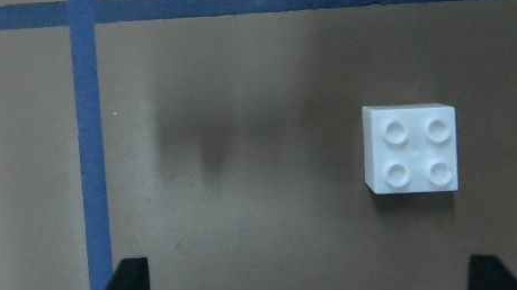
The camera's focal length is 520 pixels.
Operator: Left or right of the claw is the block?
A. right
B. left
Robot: A.
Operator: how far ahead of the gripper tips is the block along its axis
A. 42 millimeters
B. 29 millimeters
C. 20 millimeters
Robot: A.
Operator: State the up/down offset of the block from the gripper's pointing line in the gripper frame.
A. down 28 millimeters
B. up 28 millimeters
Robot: B.
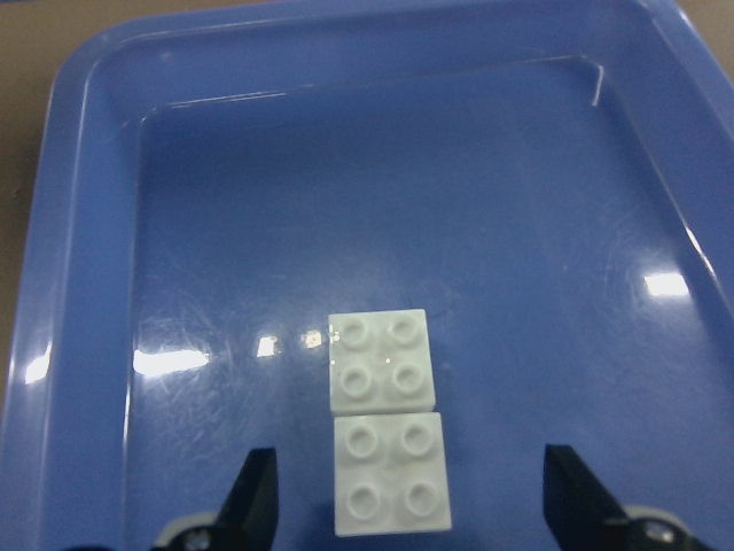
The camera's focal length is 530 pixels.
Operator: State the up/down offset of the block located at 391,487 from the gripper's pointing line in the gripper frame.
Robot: Down 1 millimeter
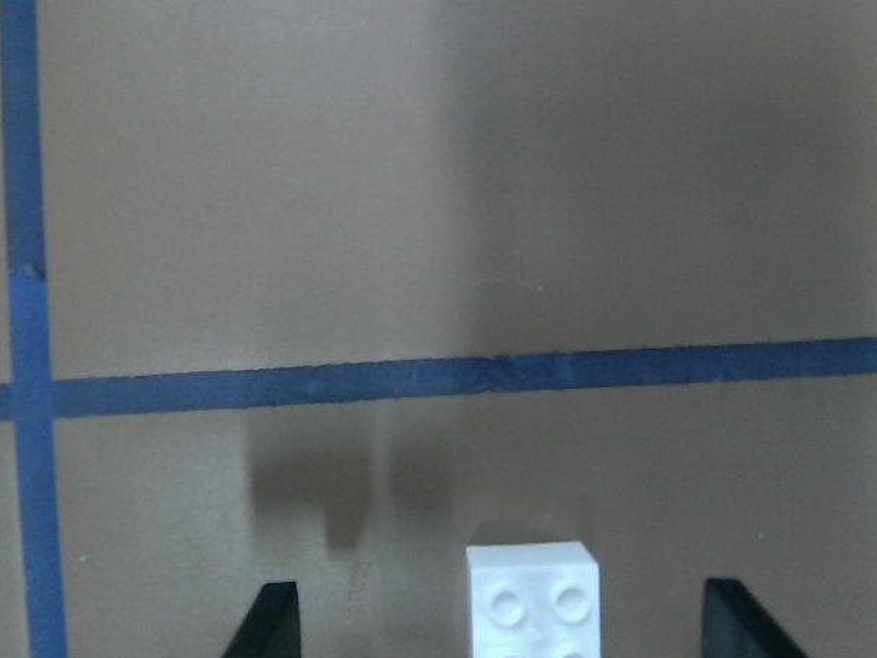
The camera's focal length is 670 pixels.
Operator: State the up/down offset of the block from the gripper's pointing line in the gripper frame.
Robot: Down 5 millimeters
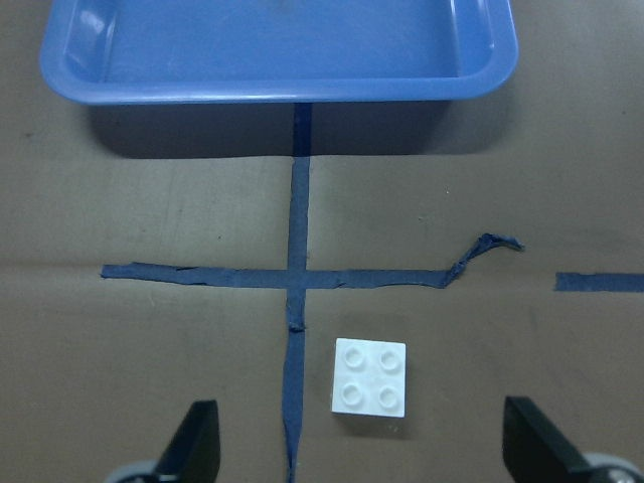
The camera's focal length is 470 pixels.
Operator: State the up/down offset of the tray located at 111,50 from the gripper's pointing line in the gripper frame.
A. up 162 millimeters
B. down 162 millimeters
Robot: A.
